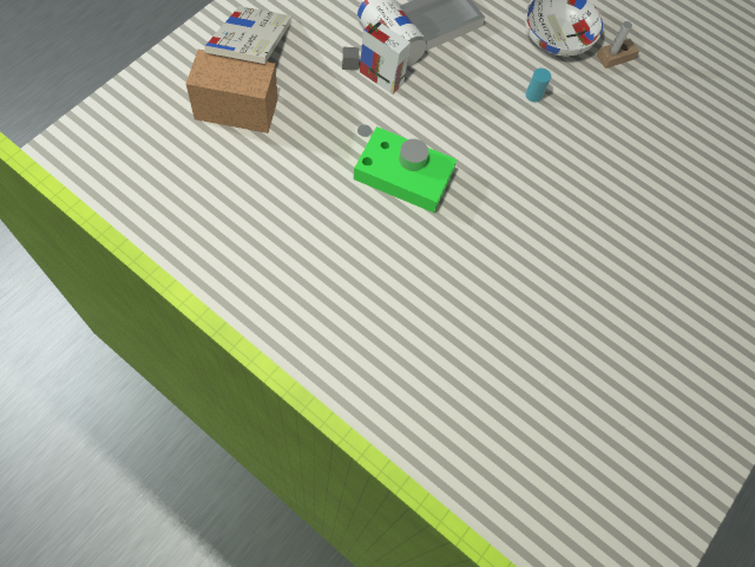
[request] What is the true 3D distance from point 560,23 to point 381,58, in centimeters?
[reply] 36.6 cm.
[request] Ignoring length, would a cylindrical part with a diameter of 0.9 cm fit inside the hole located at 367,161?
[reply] Yes.
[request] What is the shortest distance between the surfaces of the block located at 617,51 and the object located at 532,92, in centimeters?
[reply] 13.5 cm.
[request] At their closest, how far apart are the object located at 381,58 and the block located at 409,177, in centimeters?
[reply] 9.4 cm.
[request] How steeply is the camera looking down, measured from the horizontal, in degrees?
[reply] 66°.
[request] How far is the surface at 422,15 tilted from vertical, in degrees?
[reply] 90°.
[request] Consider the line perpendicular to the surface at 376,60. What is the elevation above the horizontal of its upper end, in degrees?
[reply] 0°.
